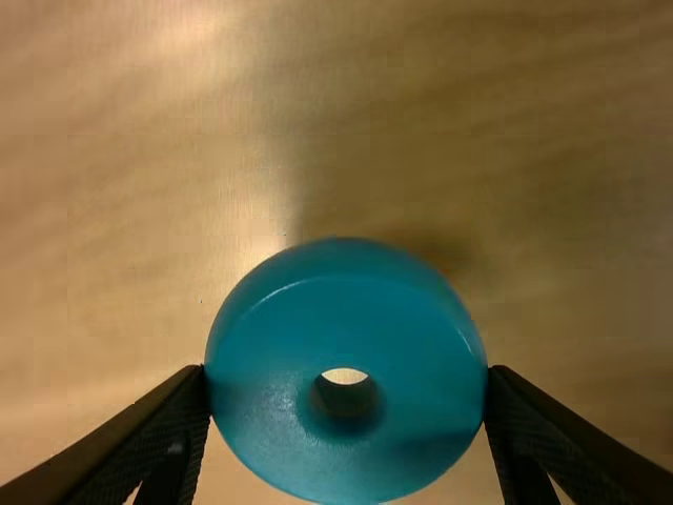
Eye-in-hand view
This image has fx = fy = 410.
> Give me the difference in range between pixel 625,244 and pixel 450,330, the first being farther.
5.2 cm
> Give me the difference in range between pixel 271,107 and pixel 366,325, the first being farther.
4.8 cm
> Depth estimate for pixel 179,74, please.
12.1 cm
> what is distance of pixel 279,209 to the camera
13.3 cm
